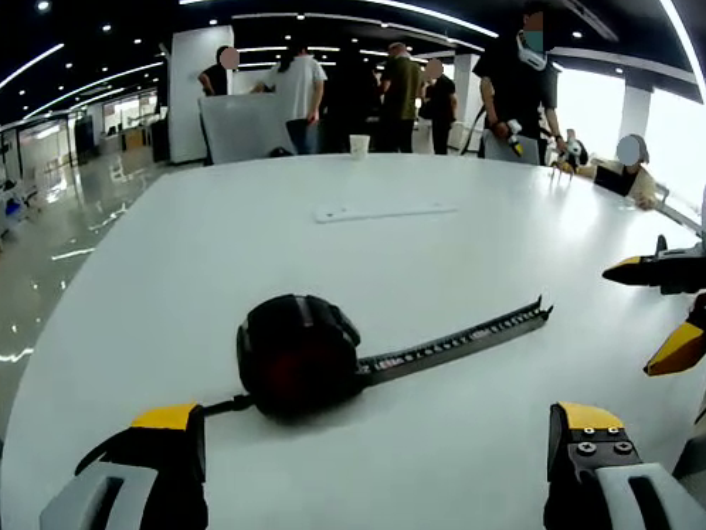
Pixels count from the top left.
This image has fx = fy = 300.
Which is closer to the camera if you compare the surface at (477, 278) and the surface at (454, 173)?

the surface at (477, 278)

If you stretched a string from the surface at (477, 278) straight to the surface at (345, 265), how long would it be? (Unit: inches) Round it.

7 in

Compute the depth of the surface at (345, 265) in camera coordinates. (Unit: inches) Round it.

16 in

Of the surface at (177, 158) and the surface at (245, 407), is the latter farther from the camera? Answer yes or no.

no

